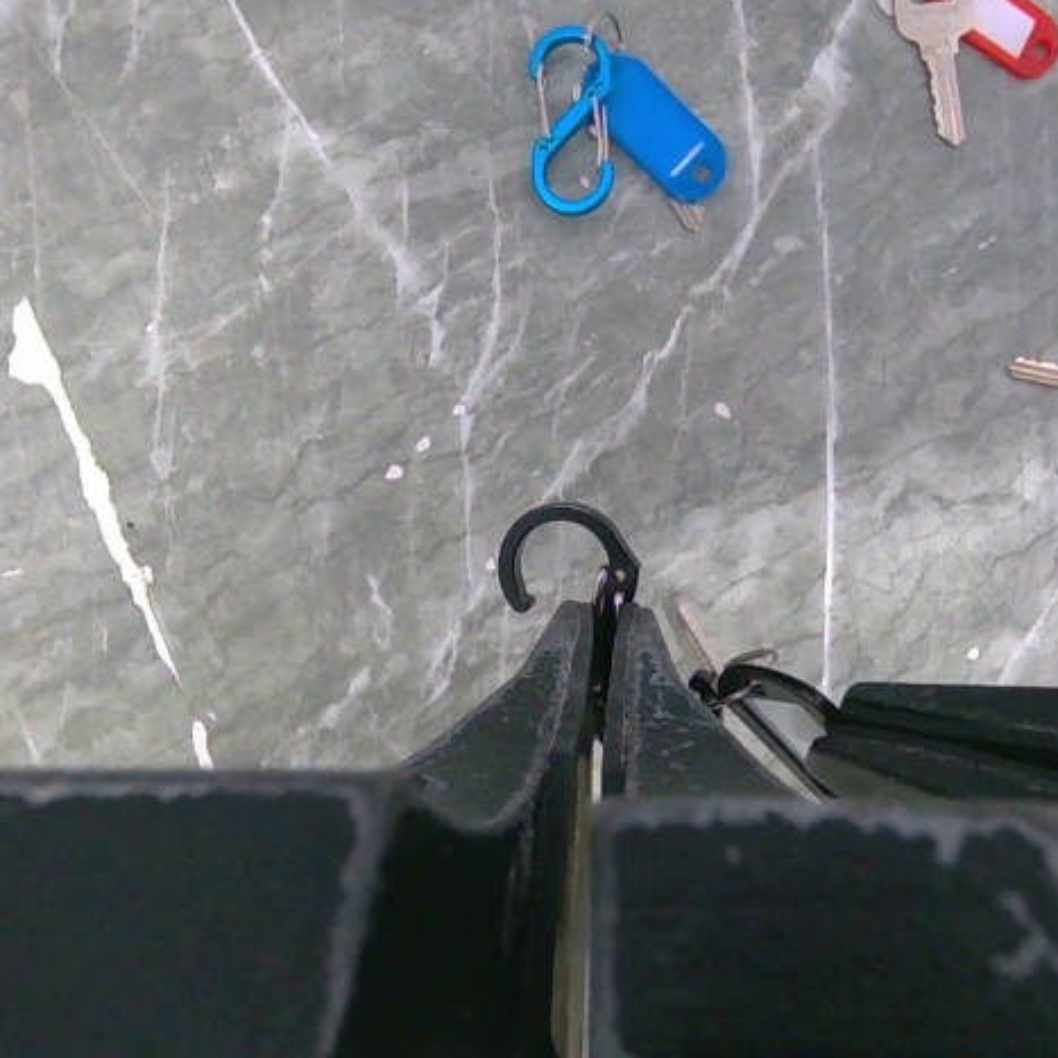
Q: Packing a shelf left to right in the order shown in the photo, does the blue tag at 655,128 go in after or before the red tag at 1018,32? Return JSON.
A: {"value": "before"}
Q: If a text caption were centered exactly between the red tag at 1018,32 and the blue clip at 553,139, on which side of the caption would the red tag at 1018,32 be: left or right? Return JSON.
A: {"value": "right"}
